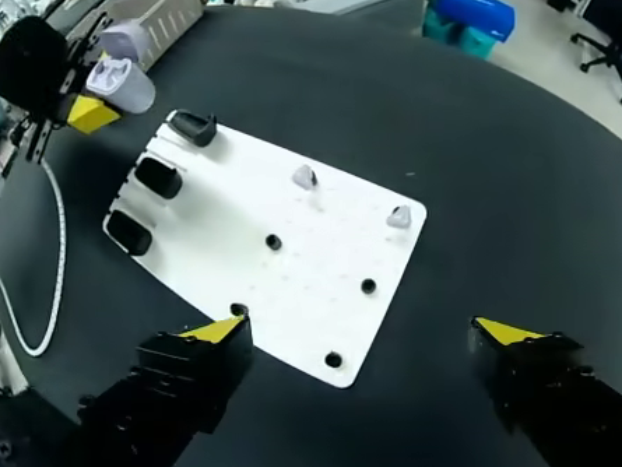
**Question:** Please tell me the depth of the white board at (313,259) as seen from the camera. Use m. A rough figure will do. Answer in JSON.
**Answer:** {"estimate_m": 0.23}

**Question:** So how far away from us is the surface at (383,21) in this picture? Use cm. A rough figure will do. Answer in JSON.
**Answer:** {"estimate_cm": 55}

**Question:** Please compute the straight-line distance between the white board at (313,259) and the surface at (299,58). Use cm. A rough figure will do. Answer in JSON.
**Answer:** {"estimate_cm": 24}

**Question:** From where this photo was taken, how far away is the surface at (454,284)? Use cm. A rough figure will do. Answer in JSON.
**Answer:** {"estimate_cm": 21}

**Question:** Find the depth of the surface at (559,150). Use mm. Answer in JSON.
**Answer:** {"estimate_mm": 226}

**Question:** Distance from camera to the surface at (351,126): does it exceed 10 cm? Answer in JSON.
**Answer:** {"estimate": true}

